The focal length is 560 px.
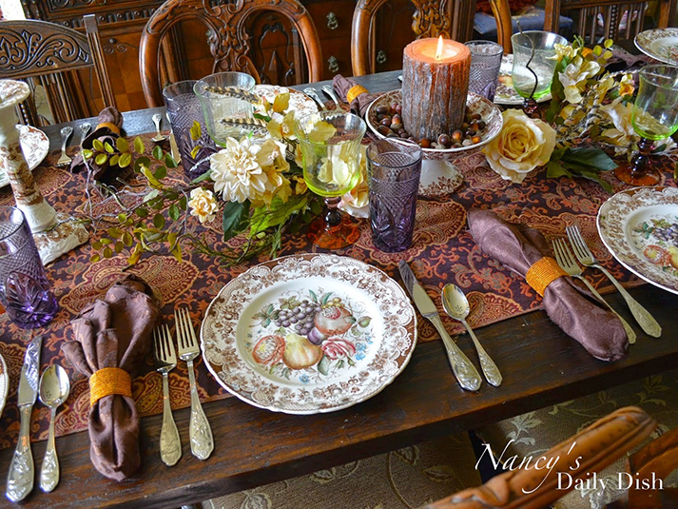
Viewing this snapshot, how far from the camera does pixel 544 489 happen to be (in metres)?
0.40

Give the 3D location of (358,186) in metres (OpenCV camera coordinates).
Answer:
(0.03, -0.10, 0.86)

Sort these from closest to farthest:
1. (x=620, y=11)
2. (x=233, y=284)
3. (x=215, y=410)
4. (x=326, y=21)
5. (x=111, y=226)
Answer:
(x=215, y=410)
(x=233, y=284)
(x=111, y=226)
(x=620, y=11)
(x=326, y=21)

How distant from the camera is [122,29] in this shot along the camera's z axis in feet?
7.09

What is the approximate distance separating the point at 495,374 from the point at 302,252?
13.2 inches

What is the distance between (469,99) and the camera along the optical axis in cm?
102

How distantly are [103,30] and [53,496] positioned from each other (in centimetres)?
204

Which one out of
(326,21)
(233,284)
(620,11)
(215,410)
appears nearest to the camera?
(215,410)

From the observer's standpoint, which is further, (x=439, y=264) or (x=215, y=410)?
(x=439, y=264)

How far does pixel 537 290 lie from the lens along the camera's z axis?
754 millimetres

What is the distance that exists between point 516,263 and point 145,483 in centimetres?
54

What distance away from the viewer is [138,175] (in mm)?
1032

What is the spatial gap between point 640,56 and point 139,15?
1751 mm

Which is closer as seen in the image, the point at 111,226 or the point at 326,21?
the point at 111,226

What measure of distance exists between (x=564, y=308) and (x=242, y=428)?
418 millimetres

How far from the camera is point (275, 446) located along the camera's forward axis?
59 cm

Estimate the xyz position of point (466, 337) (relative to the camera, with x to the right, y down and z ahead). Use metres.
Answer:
(0.16, 0.10, 0.71)

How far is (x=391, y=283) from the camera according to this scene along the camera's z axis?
762 millimetres

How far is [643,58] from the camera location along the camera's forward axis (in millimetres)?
1331

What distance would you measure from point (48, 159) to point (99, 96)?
1585mm

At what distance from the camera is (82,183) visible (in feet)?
3.32

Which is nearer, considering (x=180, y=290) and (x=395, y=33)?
(x=180, y=290)

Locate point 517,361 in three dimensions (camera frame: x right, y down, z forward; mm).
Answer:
(215, 128, 682)
